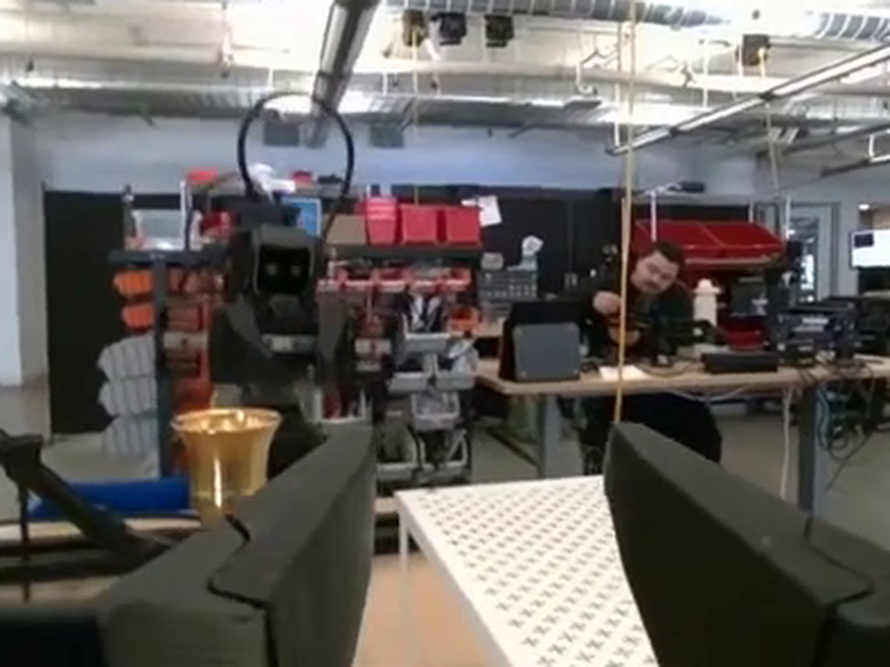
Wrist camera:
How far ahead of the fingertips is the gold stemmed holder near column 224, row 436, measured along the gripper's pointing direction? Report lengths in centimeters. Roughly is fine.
9 cm
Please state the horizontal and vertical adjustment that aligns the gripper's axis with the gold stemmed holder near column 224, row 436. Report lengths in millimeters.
Left 68 mm; down 48 mm
